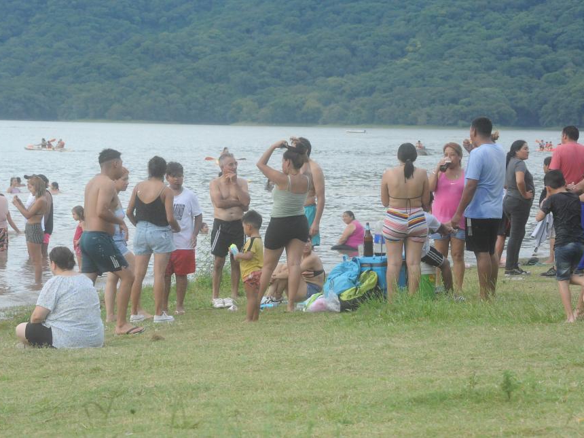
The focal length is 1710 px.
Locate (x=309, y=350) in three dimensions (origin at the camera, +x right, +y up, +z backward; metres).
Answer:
(0.13, -0.98, -12.79)

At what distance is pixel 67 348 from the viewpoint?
544 inches

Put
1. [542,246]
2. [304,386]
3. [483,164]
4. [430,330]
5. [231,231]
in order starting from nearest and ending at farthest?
1. [304,386]
2. [430,330]
3. [483,164]
4. [231,231]
5. [542,246]

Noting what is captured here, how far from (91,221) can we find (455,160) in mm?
4534

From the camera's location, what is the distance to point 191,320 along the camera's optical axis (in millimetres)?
17558

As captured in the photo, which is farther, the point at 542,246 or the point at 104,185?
the point at 542,246

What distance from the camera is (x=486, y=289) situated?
16840mm

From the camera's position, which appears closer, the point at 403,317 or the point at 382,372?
the point at 382,372

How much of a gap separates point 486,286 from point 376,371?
19.3 feet

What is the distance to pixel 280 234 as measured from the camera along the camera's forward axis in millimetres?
16035

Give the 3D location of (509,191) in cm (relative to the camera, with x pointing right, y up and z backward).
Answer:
(293, 37, -2299)

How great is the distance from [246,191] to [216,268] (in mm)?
974

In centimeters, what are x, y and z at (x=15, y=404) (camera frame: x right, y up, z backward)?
(-167, -112, -1033)

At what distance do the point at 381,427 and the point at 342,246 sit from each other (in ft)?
66.0

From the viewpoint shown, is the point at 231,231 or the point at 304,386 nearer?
the point at 304,386

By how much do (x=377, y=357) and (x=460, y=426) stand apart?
350cm

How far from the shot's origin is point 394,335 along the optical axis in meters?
13.7

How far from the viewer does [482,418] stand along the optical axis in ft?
28.6

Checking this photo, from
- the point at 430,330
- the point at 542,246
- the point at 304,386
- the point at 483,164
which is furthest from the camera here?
the point at 542,246

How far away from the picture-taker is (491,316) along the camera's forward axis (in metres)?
14.4

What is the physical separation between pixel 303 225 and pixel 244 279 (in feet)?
3.19

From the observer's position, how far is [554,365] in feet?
35.6

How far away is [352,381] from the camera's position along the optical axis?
1054 centimetres
